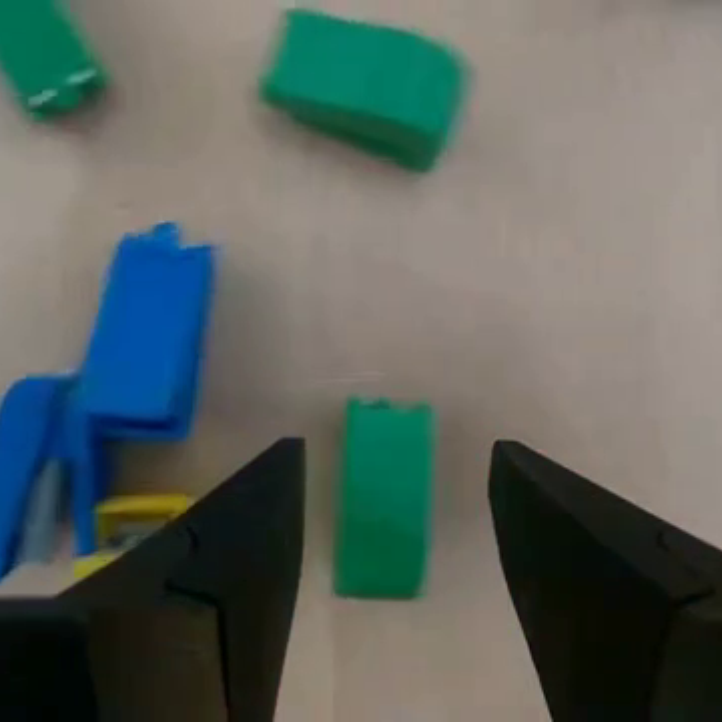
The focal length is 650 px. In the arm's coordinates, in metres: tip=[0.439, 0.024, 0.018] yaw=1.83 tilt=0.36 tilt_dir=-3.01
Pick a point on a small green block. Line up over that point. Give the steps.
Small green block: pixel (362, 79)
Where the gripper would land: (397, 461)
Offset right in the image ≈ -0.007 m
Offset up in the image ≈ 0.071 m
Image right, in the arm's axes = (cos(yaw), sin(yaw)) = (cos(1.83), sin(1.83)) = (-0.256, 0.967)
Image up, in the arm's axes = (-sin(yaw), cos(yaw)) = (-0.967, -0.256)
Move = offset right * image right + offset up * image up = -0.007 * (-0.256, 0.967) + 0.071 * (-0.967, -0.256) = (-0.067, -0.025) m
Goal = tip + move = (0.439, 0.024) + (-0.067, -0.025) = (0.372, -0.001) m
Length of the move = sqrt((-0.067)^2 + (-0.025)^2) = 0.072 m
Lined up before moving (within 0.02 m)? 0.072 >= 0.02, so no
